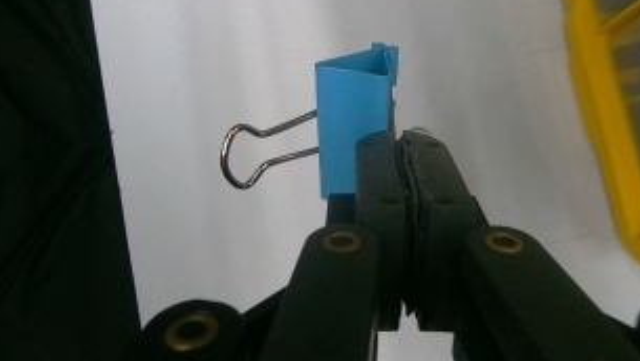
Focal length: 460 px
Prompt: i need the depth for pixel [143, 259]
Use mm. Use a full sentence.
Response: Looking through the camera, pixel [143, 259] is about 293 millimetres away.

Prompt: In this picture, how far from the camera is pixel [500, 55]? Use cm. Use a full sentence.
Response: In camera coordinates, pixel [500, 55] has a depth of 28.3 centimetres.

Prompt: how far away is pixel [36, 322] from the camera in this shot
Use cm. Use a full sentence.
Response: Relative to the camera, pixel [36, 322] sits at a depth of 36.0 centimetres.

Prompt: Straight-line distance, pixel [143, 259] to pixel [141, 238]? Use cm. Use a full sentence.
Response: The direct distance between pixel [143, 259] and pixel [141, 238] works out to 1.3 centimetres.

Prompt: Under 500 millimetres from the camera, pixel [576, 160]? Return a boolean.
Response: True

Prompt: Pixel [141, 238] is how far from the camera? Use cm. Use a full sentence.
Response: From where the picture was taken, pixel [141, 238] is about 29.4 centimetres away.

